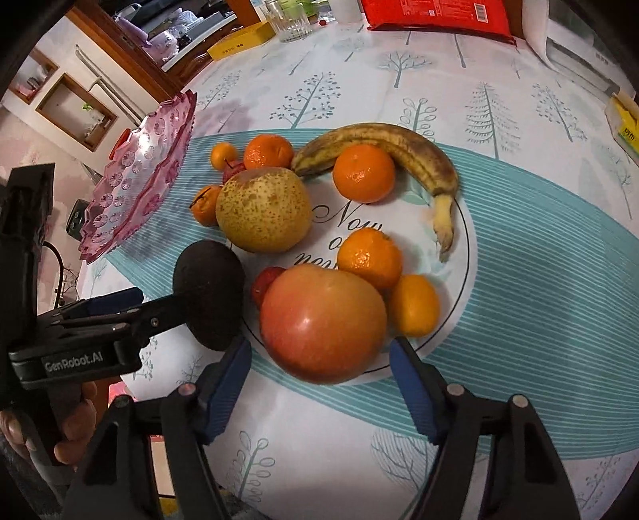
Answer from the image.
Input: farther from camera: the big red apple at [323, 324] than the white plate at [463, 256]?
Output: no
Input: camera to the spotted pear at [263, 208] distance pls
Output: Maybe 14.2 cm.
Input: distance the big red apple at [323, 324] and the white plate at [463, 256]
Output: approx 11.5 cm
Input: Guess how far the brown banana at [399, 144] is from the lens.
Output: Estimated at 15.5 cm.
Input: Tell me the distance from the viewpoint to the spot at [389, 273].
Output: The spot at [389, 273] sits about 13.3 cm away.
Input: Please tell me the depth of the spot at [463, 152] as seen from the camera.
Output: Close to 16.7 cm.
